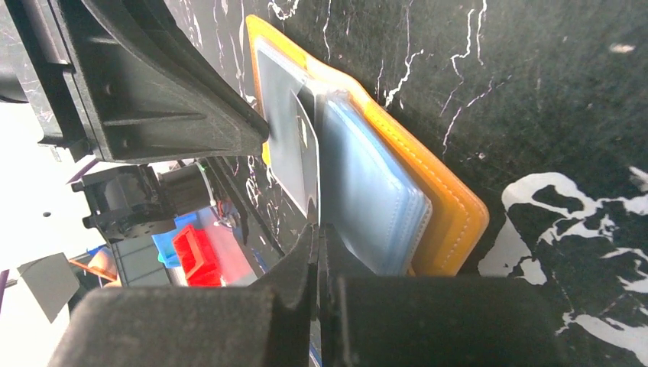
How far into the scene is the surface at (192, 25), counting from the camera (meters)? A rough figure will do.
around 0.30 m
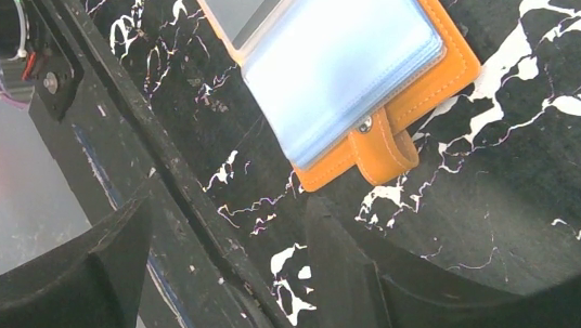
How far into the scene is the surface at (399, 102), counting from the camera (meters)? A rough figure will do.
around 0.19 m
